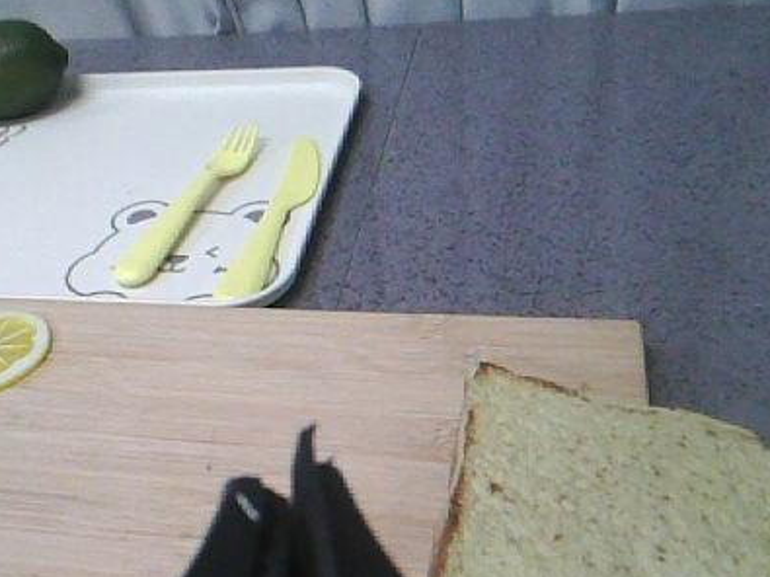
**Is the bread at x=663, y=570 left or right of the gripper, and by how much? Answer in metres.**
right by 0.112 m

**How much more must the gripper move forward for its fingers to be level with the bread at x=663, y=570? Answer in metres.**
0.139 m

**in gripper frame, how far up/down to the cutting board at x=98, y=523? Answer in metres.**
down by 0.134 m

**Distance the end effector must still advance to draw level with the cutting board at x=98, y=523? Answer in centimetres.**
20.0 cm

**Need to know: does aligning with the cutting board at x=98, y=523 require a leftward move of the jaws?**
yes

